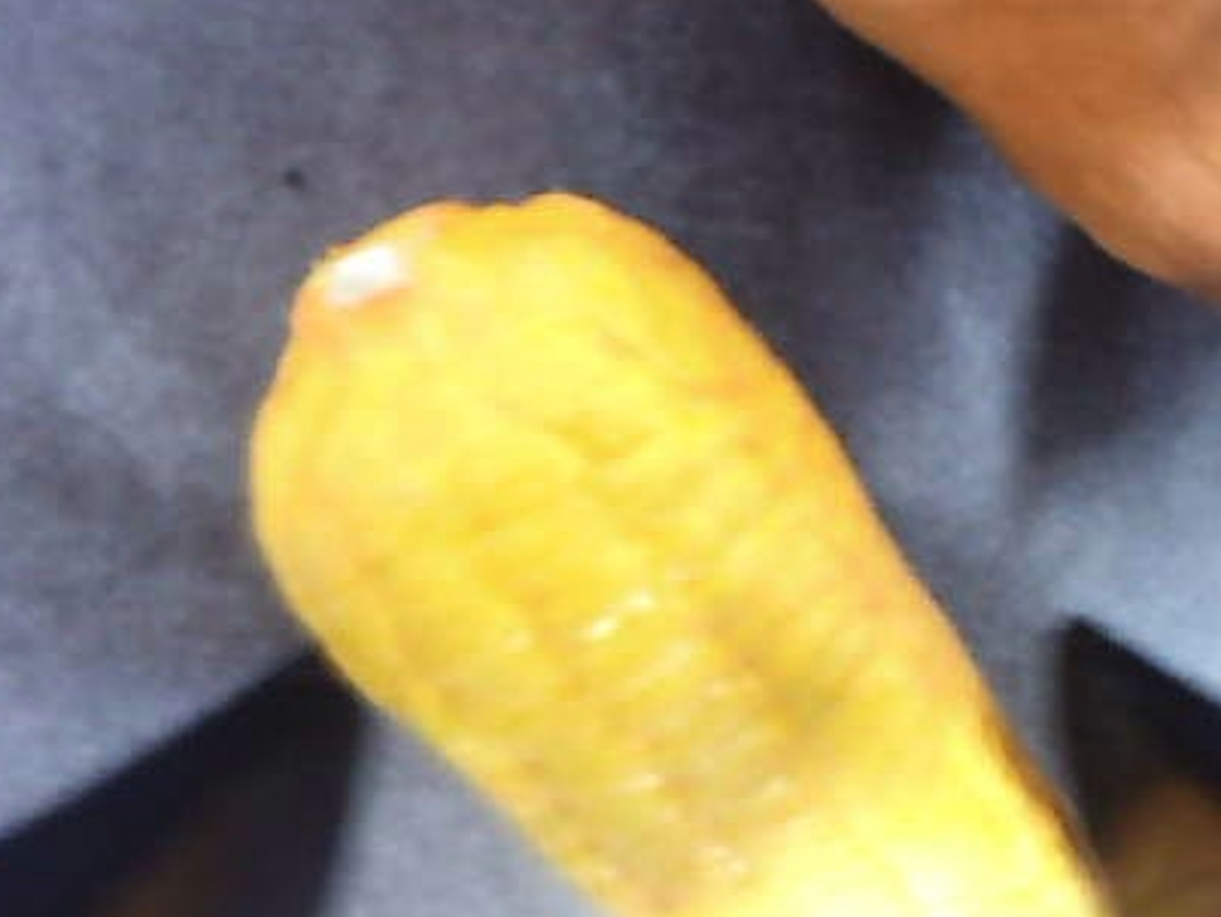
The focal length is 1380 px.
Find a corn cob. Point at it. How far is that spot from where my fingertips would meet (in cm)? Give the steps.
Where the fingertips would meet: pixel (711, 666), depth ≈ 13.3 cm
Corn cob: pixel (630, 660), depth ≈ 9.9 cm
Forward = object depth - fingertip depth = 9.9 - 13.3 = -3.4 cm
Right of the fingertips ≈ -0.6 cm
Down from the fingertips ≈ -0.7 cm
Total distance = sqrt(forward^2 + right^2 + down^2) = sqrt((-3.4)^2 + (-0.6)^2 + (-0.7)^2) = 3.5 cm
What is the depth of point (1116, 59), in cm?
10.0
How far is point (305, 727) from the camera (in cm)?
11.3
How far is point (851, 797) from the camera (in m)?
0.10
